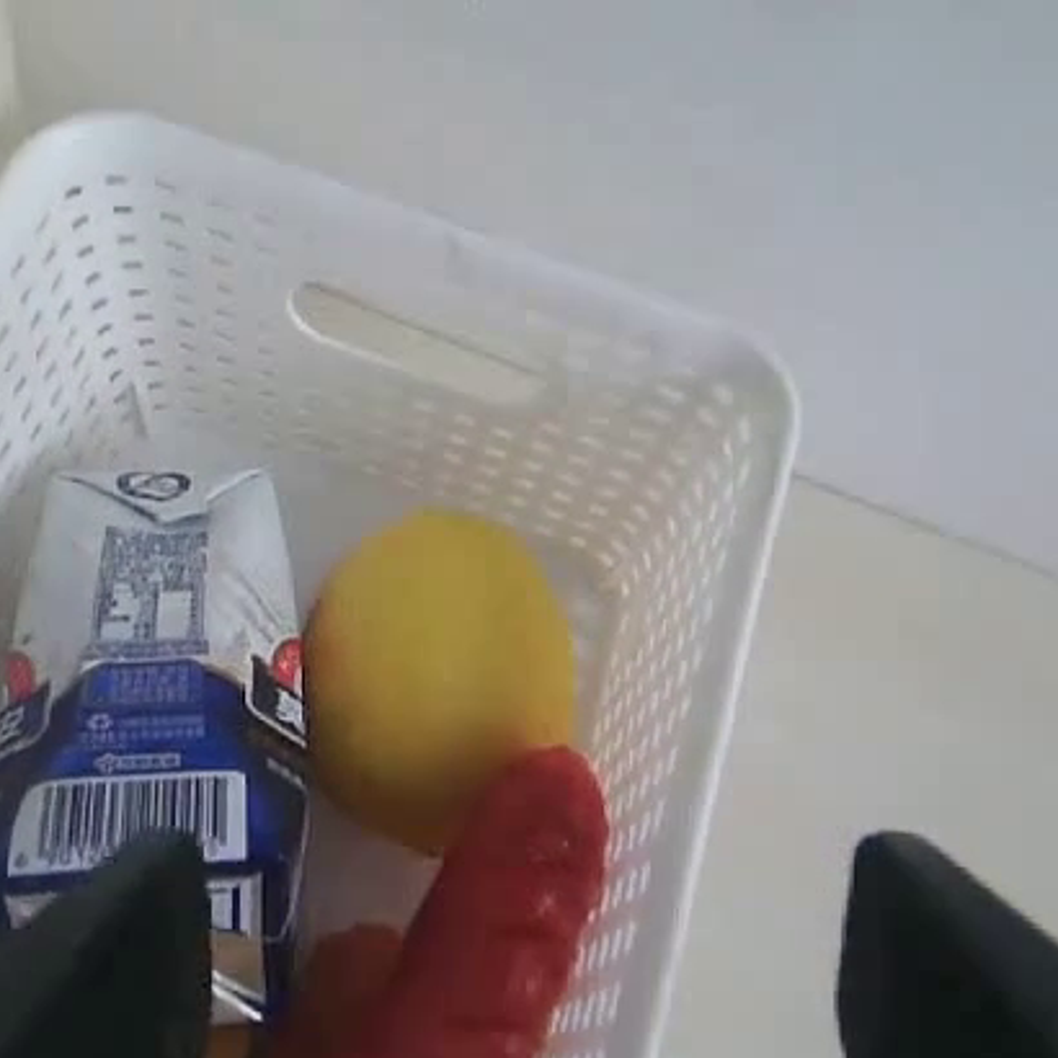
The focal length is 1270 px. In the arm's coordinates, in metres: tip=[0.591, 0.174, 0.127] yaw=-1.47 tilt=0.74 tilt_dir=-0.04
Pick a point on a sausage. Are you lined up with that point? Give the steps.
Sausage: at (447, 994)
Spot straight below the gripper: (434, 988)
Gap right in the picture ≈ 0.002 m
Gap up in the picture ≈ -0.001 m
Picture right, in the arm's axes = (cos(yaw), sin(yaw)) = (cos(-1.47), sin(-1.47)) = (0.101, -0.995)
Picture up, in the arm's axes = (-sin(yaw), cos(yaw)) = (0.995, 0.101)
Move = gap right × picture right + gap up × picture up = 0.002 × (0.101, -0.995) + (-0.001) × (0.995, 0.101) = (-0.001, -0.002) m
Target = tip + move = (0.591, 0.174) + (-0.001, -0.002) = (0.590, 0.172) m
Length of the move = √((-0.001)² + (-0.002)²) = 0.002 m
Lined up (within 0.02 m)? 0.002 < 0.02, so yes
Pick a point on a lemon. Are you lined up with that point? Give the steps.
Lemon: at (439, 674)
Spot straight below the gripper: (434, 988)
Gap right in the picture ≈ 0.000 m
Gap up in the picture ≈ 0.056 m
Picture right, in the arm's axes = (cos(yaw), sin(yaw)) = (cos(-1.47), sin(-1.47)) = (0.101, -0.995)
Picture up, in the arm's axes = (-sin(yaw), cos(yaw)) = (0.995, 0.101)
Move = gap right × picture right + gap up × picture up = 0.000 × (0.101, -0.995) + 0.056 × (0.995, 0.101) = (0.056, 0.006) m
Target = tip + move = (0.591, 0.174) + (0.056, 0.006) = (0.647, 0.180) m
Length of the move = √(0.056² + 0.006²) = 0.056 m
Lined up (within 0.02 m)? 0.056 ≥ 0.02, so no
